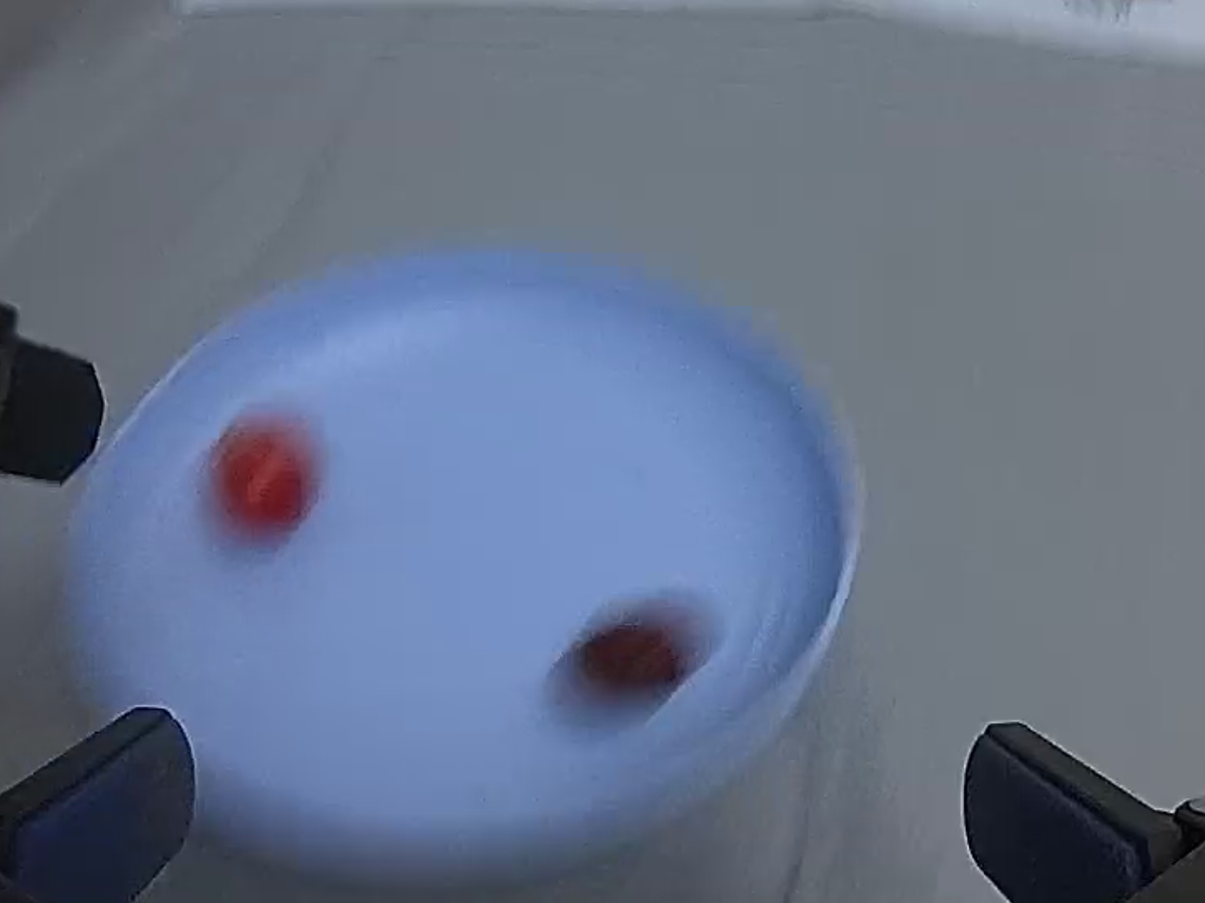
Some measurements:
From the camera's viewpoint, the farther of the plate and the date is the plate.
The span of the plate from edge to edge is 8 inches.
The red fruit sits 13 inches from the camera.
